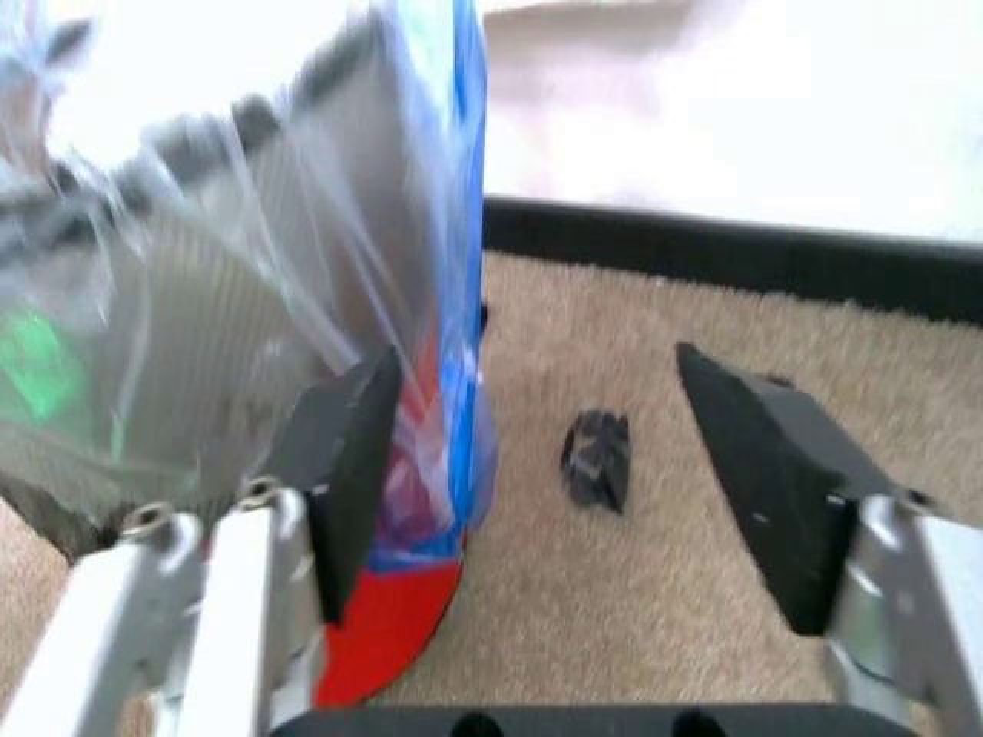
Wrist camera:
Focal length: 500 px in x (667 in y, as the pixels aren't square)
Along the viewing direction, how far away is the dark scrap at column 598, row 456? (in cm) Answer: The depth is 37.0 centimetres.
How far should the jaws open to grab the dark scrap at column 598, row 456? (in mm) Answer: 51 millimetres, roughly.
